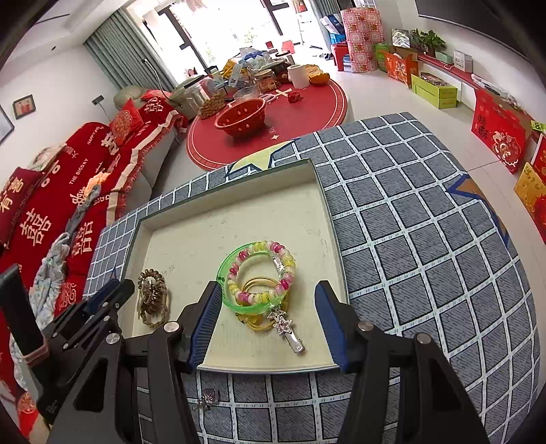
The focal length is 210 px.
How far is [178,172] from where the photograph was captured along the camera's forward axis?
1.630m

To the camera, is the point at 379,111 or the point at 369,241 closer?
the point at 369,241

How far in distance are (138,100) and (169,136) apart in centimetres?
84.8

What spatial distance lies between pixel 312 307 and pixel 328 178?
15.6cm

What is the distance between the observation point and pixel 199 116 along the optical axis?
92.1cm

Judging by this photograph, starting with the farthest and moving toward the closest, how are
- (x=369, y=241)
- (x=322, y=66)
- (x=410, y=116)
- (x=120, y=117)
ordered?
1. (x=322, y=66)
2. (x=120, y=117)
3. (x=410, y=116)
4. (x=369, y=241)

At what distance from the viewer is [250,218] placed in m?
0.258

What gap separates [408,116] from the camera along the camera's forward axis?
0.827ft

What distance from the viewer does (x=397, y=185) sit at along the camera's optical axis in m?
0.206

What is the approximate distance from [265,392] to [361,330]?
0.134 meters

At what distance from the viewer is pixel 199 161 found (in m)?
0.655

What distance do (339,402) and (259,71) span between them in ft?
3.886

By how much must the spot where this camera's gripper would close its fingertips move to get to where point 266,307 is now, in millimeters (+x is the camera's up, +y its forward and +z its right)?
(-27, 45, -2)

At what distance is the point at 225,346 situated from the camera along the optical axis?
18.4 cm

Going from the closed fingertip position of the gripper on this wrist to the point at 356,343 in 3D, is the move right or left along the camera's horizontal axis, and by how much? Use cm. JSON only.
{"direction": "right", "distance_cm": 3.4}

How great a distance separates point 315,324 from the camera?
0.168 metres

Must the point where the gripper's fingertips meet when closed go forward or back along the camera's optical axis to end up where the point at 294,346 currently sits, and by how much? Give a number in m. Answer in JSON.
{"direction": "forward", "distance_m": 0.029}

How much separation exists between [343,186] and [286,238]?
93 millimetres

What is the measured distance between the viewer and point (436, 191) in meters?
0.180

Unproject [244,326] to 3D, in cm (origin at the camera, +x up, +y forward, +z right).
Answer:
(-9.0, 18.9, -2.2)

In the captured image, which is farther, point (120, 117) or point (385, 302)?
point (120, 117)

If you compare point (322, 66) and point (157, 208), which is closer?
point (157, 208)

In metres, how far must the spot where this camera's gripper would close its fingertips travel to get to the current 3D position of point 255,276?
0.086

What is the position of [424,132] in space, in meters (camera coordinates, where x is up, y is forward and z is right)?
(0.152, 0.223, 0.237)

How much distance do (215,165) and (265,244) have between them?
0.477 metres

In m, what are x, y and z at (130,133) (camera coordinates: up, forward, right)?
(0.962, 1.529, -1.306)

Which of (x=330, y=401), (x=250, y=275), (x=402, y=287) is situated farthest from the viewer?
(x=250, y=275)
